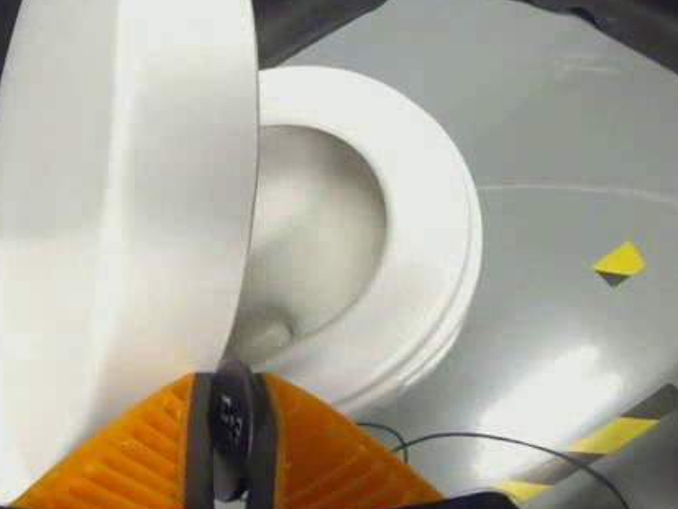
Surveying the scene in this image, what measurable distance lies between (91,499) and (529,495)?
0.669 m

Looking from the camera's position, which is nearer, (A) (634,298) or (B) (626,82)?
(A) (634,298)

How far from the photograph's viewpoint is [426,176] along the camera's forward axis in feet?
1.219

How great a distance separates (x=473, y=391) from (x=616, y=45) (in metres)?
0.664

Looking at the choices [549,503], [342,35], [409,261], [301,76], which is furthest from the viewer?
[342,35]

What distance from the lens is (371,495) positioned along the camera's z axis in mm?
96

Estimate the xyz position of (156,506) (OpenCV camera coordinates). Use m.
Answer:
(-0.031, 0.057, 0.088)

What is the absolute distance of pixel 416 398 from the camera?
0.676m

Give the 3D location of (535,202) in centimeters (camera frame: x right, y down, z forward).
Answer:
(28.2, -7.2, 72.8)

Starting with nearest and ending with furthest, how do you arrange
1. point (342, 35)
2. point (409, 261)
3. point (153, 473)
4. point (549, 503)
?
point (153, 473) → point (409, 261) → point (549, 503) → point (342, 35)

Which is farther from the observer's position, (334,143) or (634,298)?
(634,298)

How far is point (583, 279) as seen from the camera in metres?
0.679

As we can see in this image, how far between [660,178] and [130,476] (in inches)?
31.83

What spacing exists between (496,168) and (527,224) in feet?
0.352

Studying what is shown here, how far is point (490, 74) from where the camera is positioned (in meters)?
0.812

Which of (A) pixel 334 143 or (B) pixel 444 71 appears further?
(B) pixel 444 71

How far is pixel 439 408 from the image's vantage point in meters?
0.665

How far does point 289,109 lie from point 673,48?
2.647ft

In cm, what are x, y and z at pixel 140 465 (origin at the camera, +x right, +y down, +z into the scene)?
(-3.8, 5.3, 10.1)

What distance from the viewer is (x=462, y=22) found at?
860mm

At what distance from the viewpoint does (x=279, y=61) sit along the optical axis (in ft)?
3.111

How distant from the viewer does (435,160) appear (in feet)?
1.219

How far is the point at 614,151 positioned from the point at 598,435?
45.3cm
